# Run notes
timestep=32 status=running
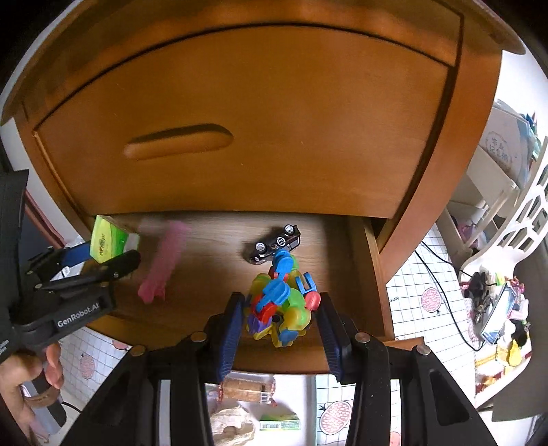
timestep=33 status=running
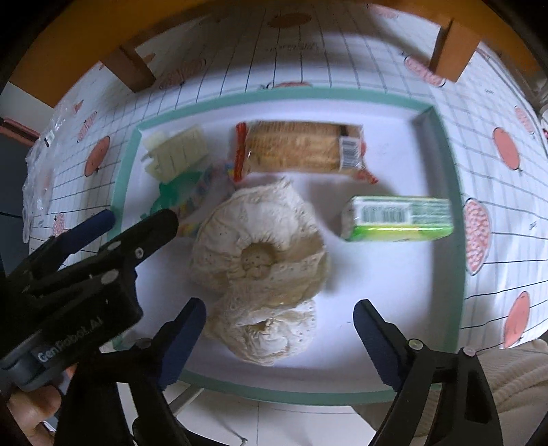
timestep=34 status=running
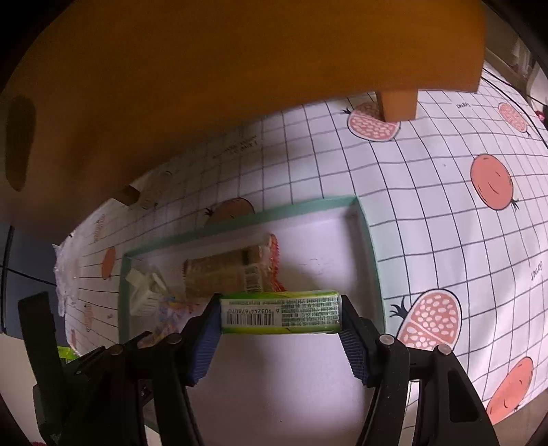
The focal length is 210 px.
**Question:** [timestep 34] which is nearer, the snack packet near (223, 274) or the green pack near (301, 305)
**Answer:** the green pack

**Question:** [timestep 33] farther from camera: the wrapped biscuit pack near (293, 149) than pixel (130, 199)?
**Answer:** no

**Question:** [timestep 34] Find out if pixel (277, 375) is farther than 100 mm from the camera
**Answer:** yes

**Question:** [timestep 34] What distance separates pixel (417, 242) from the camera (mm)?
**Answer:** 144 mm

